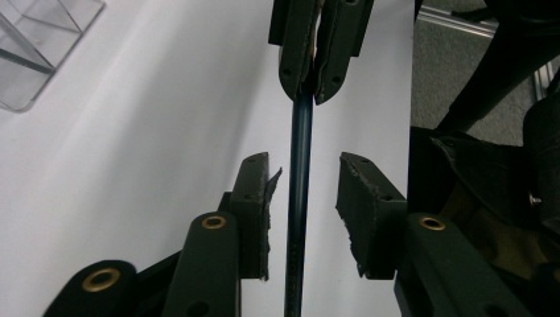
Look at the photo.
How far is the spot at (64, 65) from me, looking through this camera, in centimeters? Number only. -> 23.8
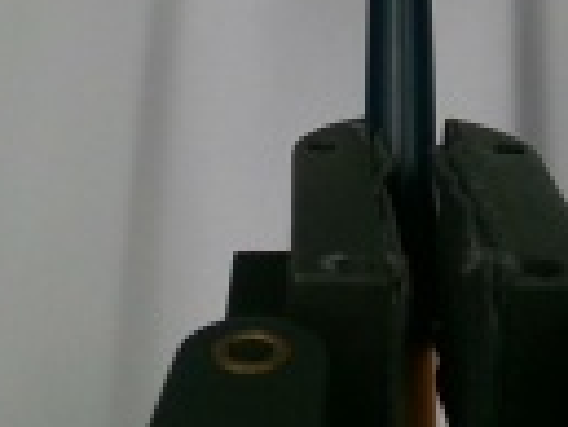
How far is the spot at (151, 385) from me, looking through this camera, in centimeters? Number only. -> 20.7
